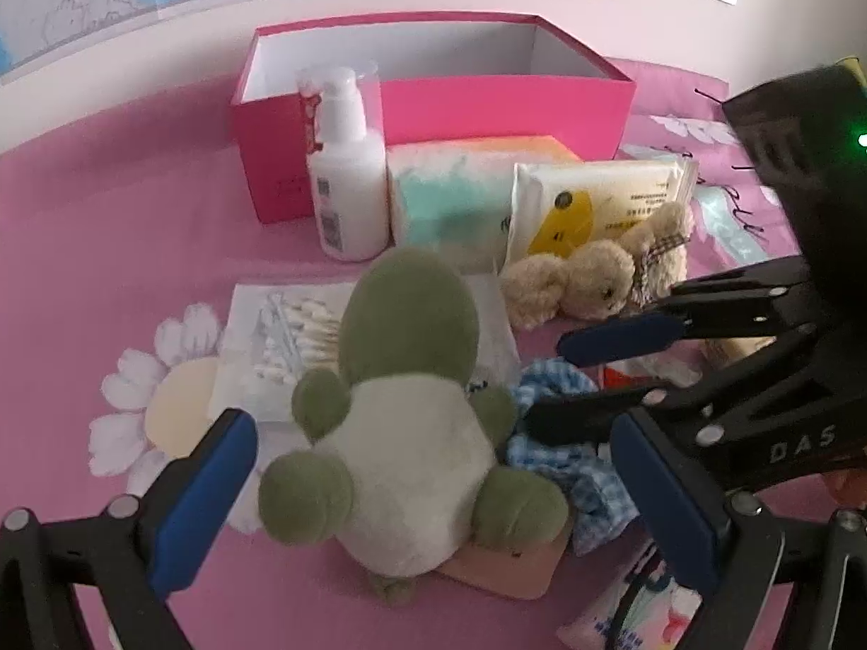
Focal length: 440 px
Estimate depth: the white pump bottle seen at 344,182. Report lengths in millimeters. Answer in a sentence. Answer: The range from the camera to the white pump bottle seen at 344,182 is 232 mm.
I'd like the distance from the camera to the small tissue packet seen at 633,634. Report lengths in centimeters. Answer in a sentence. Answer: The estimated depth of the small tissue packet seen at 633,634 from the camera is 10.9 cm.
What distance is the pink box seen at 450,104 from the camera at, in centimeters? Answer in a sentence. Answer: The camera sees the pink box seen at 450,104 at a depth of 26.0 cm.
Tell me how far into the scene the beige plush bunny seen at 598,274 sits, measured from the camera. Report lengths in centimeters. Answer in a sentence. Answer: Relative to the camera, the beige plush bunny seen at 598,274 sits at a depth of 19.7 cm.
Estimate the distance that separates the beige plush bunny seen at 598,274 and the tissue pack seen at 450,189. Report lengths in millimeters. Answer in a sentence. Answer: The direct distance between the beige plush bunny seen at 598,274 and the tissue pack seen at 450,189 works out to 88 mm.
